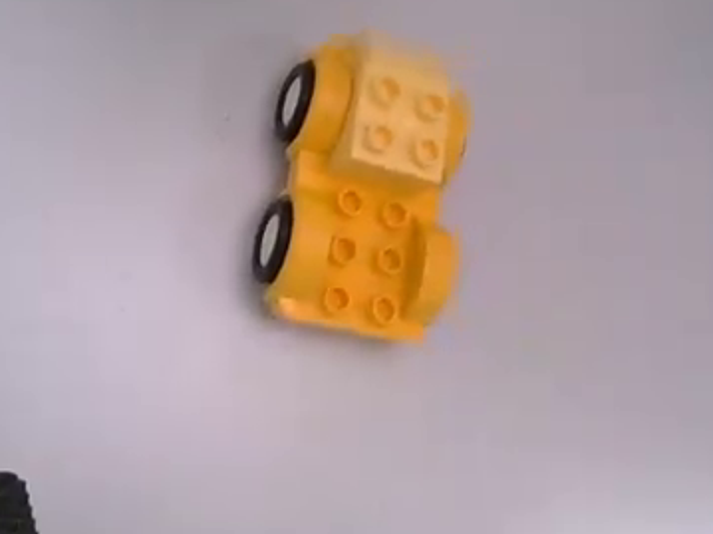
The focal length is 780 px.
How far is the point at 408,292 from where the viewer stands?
0.249 meters

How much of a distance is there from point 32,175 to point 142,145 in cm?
3.3

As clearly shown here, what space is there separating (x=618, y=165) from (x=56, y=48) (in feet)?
0.744

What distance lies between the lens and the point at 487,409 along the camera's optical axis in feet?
0.927

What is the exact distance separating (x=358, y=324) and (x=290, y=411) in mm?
36

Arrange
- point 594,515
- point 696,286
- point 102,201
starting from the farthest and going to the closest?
1. point 696,286
2. point 594,515
3. point 102,201

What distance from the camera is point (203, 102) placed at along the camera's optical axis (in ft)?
0.845

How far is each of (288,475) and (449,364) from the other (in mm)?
70

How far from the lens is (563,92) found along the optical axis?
32.5cm

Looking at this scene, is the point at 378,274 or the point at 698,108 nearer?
the point at 378,274

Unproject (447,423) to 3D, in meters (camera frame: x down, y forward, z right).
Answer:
(0.055, 0.275, 0.032)

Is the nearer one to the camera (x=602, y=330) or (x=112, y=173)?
(x=112, y=173)

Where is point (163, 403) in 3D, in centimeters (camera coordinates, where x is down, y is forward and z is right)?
(4.1, 23.6, -5.7)

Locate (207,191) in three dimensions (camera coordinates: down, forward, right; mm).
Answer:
(-24, 253, -48)

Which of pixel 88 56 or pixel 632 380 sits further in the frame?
pixel 632 380

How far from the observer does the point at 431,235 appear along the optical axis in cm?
24.8

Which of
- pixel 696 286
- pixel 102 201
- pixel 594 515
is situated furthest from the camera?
pixel 696 286

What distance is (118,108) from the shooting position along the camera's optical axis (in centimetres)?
24.6

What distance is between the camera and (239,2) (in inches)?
10.58

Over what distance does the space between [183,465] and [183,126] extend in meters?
0.106

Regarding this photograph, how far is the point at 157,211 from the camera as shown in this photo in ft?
0.805

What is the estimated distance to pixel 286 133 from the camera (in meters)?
0.256

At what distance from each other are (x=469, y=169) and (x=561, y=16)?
0.093 m
